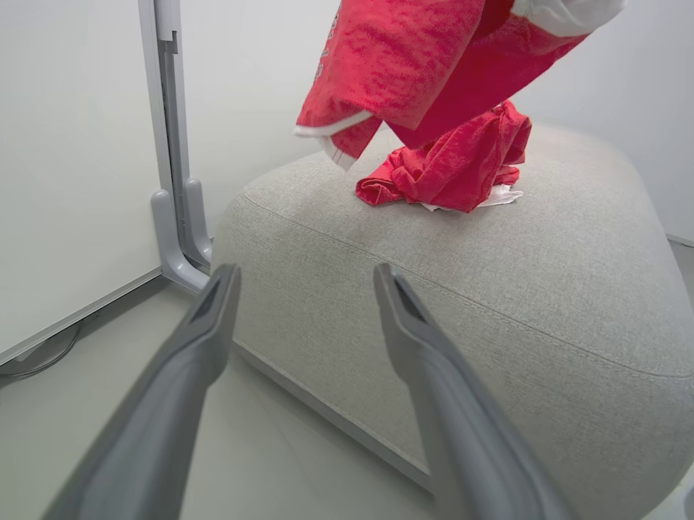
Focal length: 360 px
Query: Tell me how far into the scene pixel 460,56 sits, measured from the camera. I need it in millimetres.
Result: approximately 213 mm
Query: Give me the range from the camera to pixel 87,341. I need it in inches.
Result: approximately 24.2 in
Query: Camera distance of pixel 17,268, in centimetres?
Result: approximately 45.4 cm
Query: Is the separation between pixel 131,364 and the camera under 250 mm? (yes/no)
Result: no
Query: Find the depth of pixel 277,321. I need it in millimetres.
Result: approximately 440 mm
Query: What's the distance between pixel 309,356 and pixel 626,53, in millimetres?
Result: approximately 1292 mm
